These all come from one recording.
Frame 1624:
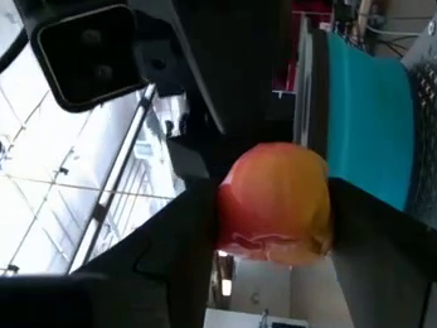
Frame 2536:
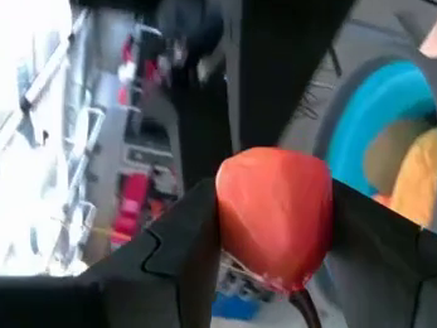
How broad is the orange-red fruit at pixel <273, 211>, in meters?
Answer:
0.024
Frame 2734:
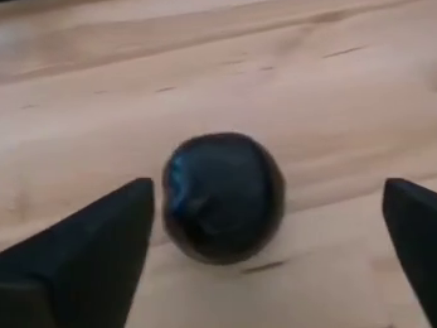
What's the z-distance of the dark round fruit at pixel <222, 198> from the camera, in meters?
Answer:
0.163
